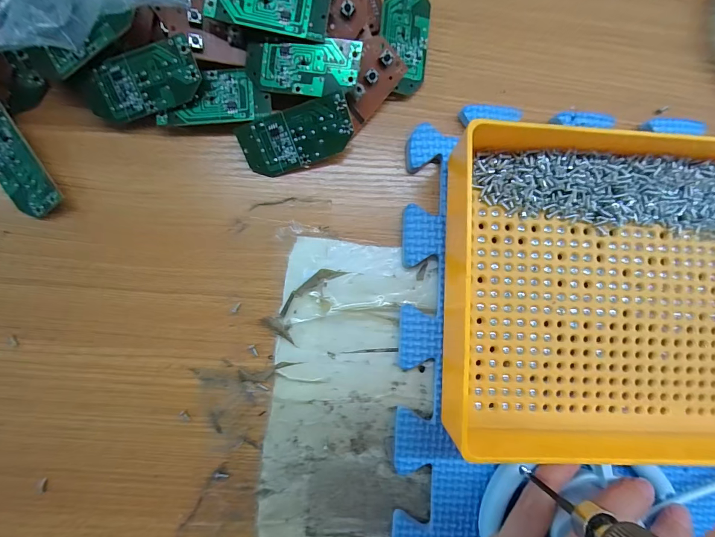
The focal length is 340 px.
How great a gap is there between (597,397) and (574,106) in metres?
0.166

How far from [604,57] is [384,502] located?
291mm

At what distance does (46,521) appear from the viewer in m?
0.178

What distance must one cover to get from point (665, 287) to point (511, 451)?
11.9cm

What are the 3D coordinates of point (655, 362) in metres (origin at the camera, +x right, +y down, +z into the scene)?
(0.156, 0.049, 0.177)

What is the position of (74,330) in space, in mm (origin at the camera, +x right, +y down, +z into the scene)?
(-151, 33, 181)

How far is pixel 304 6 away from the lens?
170 millimetres

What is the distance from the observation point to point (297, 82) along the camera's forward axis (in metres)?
0.178

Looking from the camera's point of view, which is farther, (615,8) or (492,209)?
(615,8)

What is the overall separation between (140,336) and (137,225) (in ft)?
0.199

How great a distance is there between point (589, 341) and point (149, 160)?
0.256m

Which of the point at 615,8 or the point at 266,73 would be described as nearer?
the point at 266,73

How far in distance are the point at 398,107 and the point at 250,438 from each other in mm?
203

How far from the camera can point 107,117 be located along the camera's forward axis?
0.596ft

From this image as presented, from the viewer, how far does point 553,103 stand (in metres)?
0.203

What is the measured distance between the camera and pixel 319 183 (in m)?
0.192

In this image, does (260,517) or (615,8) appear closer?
(260,517)

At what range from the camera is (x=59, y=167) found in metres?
0.182

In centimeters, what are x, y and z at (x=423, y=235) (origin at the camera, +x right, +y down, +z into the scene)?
(3.6, -1.8, 18.4)

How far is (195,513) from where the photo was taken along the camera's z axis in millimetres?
180

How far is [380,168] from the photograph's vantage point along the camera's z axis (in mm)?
196
